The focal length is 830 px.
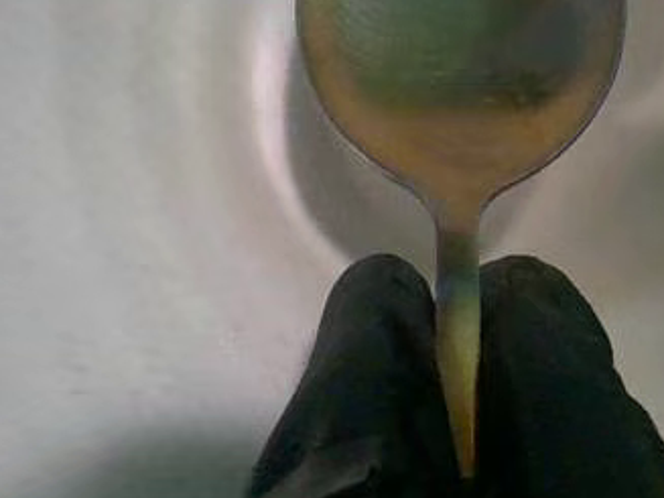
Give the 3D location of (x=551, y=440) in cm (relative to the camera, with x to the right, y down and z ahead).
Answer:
(1.8, 1.5, 6.5)

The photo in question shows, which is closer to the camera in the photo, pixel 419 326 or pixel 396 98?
pixel 419 326

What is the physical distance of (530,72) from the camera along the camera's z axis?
0.107m

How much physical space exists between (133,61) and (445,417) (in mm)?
86

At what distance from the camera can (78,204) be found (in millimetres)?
132

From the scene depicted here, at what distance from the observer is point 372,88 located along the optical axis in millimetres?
112

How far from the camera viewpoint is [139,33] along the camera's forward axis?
13.2 cm

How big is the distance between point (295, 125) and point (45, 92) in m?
0.040

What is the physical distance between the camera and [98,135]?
5.21 inches

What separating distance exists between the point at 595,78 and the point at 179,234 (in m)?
0.067

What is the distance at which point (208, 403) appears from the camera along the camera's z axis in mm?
128

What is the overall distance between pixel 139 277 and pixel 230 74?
0.117ft

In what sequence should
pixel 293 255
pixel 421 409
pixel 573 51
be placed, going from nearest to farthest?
pixel 421 409, pixel 573 51, pixel 293 255

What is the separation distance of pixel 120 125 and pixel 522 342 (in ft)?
0.267

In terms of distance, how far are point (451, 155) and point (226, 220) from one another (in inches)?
1.64

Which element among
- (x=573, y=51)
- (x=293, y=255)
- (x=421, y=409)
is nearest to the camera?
(x=421, y=409)

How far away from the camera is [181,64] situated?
133mm

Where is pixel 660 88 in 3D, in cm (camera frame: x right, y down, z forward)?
(4.8, -2.3, 11.7)

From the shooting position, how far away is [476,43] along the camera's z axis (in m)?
0.108

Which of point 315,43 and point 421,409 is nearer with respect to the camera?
point 421,409

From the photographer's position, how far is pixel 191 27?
0.133 m

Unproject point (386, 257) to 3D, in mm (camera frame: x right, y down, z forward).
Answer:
(6, 1, 94)

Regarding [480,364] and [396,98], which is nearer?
[480,364]
